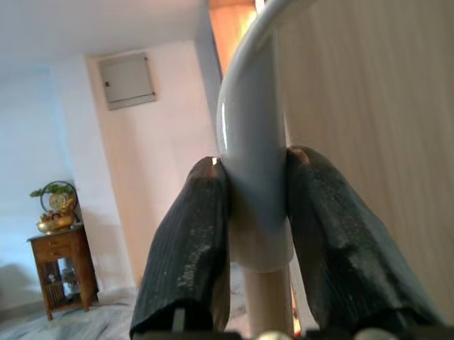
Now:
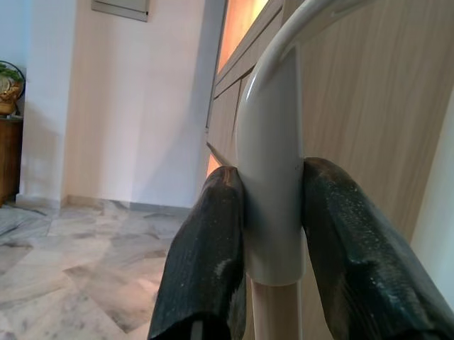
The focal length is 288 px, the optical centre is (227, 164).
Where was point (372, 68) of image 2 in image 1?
[372, 81]
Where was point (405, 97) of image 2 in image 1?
[418, 92]
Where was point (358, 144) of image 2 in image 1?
[391, 155]
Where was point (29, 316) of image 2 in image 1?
out of view
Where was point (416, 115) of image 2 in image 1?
[438, 103]
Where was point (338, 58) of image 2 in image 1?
[336, 87]
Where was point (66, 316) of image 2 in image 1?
out of view
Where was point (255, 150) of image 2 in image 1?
moved
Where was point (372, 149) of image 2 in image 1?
[407, 154]
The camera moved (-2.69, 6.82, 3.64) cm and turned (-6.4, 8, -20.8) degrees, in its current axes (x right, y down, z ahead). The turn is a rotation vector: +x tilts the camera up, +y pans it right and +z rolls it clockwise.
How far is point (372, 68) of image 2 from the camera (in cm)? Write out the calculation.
Match in image 1: (372, 81)
Lens distortion: small
Without the rotation = (372, 81) rotated by (6.4, -8, 20.8) degrees = (353, 101)
Disparity in y = 101 - 68 = 33 px
Pixels from centre = 101 - 164 = -63 px
Depth = (focal length × move down - pixels from centre × move ahead) / disparity = (288 × 6.82 - (-63) × 3.64) / 33 = (1964.16 - (-229.32)) / 33 = 2193.48 / 33 = 66.5 cm
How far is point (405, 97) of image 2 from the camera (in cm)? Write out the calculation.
Match in image 1: (418, 92)
Lens distortion: small
Without the rotation = (418, 92) rotated by (6.4, -8, 20.8) degrees = (386, 127)
Disparity in y = 127 - 97 = 30 px
Pixels from centre = 127 - 164 = -37 px
Depth = (focal length × move down - pixels from centre × move ahead) / disparity = (288 × 6.82 - (-37) × 3.64) / 30 = (1964.16 - (-134.68)) / 30 = 2098.84 / 30 = 70.0 cm
